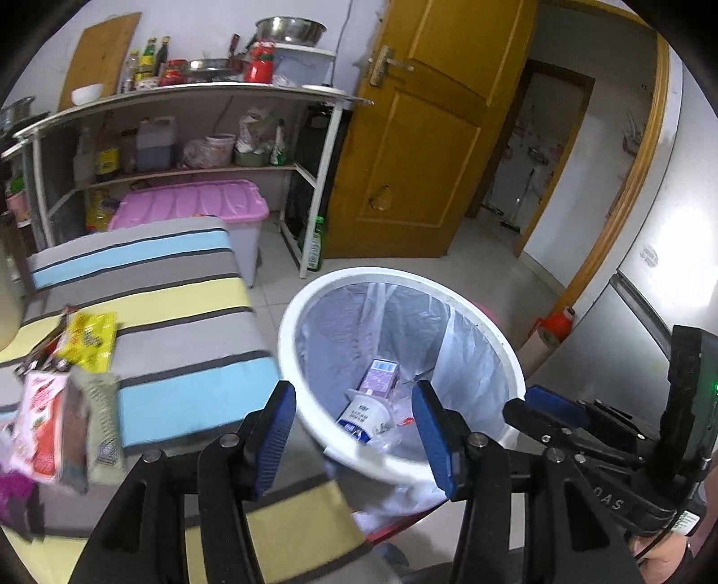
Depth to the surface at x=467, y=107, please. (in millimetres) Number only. 928
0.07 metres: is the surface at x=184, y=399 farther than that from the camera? Yes
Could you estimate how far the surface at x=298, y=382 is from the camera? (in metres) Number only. 0.185
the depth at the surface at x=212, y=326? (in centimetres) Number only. 20.6
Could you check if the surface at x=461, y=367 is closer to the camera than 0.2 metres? No
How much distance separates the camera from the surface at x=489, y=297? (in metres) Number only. 1.476
